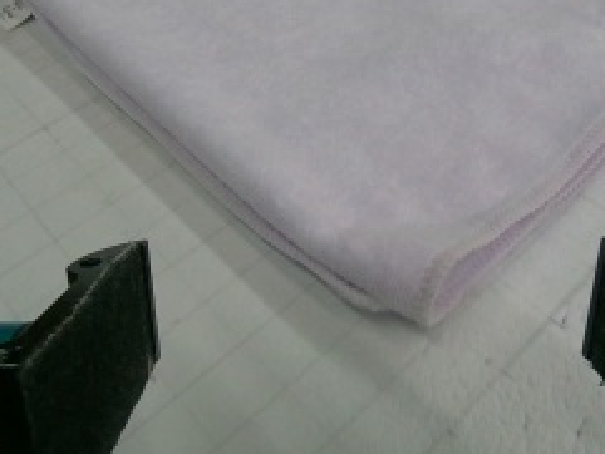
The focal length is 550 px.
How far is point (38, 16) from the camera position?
26.3cm

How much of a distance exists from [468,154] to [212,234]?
0.304ft

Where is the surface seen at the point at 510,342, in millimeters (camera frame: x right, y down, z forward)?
(60, 33, 154)

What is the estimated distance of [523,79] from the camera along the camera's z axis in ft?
0.685

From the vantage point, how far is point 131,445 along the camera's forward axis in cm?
14.5

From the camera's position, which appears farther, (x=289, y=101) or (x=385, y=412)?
(x=289, y=101)

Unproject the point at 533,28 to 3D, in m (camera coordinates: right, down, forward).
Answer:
(0.095, -0.082, 0.226)

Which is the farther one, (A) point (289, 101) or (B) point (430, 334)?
(A) point (289, 101)

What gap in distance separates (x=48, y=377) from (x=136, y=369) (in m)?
0.025

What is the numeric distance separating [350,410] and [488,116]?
119 millimetres

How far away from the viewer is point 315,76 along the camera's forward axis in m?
0.222

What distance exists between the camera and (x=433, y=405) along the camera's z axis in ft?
0.476

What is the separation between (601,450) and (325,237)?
92 mm

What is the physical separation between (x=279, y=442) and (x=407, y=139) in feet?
0.372

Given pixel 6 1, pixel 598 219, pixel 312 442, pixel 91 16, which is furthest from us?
pixel 6 1

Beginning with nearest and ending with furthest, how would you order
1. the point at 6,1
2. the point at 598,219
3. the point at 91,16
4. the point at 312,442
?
the point at 312,442, the point at 598,219, the point at 91,16, the point at 6,1

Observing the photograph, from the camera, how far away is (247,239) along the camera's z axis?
18.4 cm

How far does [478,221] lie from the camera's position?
0.165m

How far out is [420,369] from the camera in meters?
0.151

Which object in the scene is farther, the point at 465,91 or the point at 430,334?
the point at 465,91

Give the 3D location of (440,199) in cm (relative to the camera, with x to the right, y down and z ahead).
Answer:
(4.5, -0.9, 17.8)

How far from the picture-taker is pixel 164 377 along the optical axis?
156 millimetres

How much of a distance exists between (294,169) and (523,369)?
9.4 centimetres
